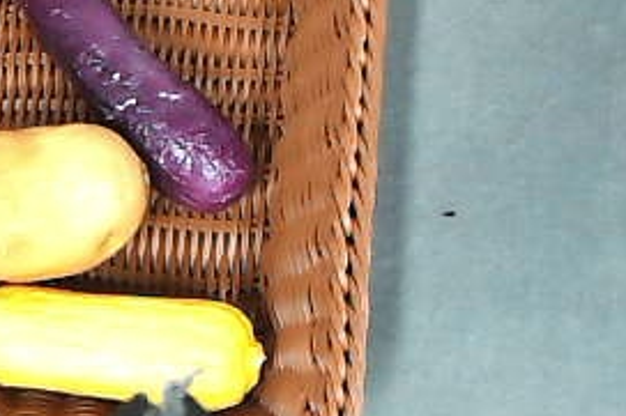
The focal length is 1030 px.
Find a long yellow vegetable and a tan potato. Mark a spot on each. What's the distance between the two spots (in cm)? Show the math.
Long yellow vegetable: at (107, 345), depth ≈ 37.2 cm
Tan potato: at (42, 201), depth ≈ 36.3 cm
Gap in the image plane ≈ 5.7 cm
Depth gap = 37.2 − 36.3 = 0.9 cm
Distance = √(gap in the image plane² + depth gap²) = √(5.7² + 0.9²) = 5.8 cm
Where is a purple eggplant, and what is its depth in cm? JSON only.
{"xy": [194, 150], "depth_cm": 38.5}
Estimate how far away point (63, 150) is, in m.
0.37
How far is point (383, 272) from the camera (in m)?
0.43
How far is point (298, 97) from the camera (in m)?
0.42
